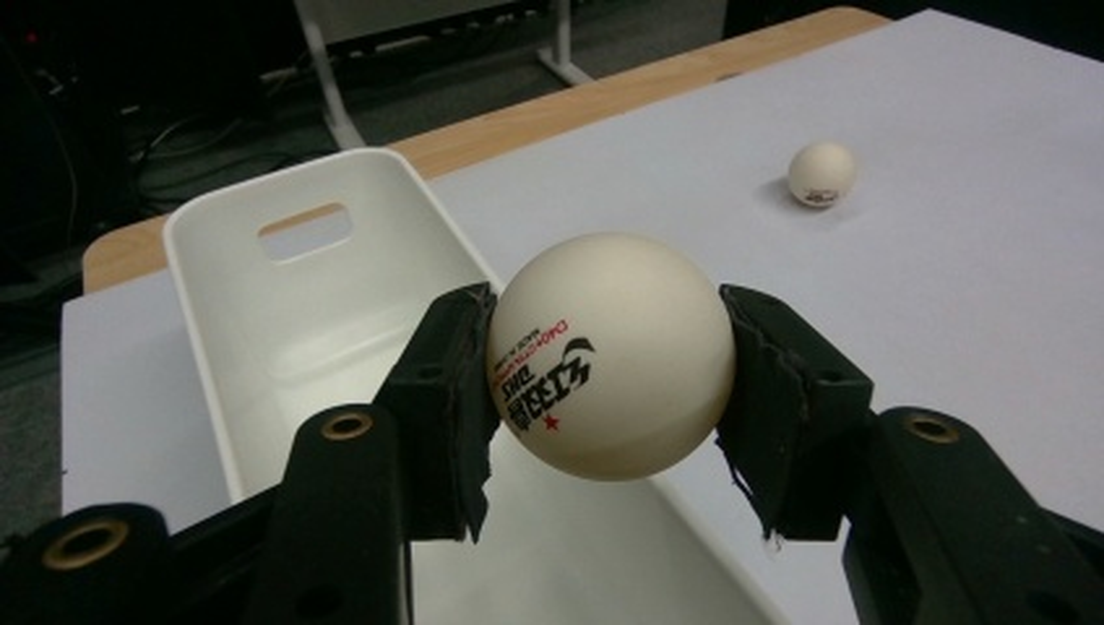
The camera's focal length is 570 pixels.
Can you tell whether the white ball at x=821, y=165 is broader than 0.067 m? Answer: No
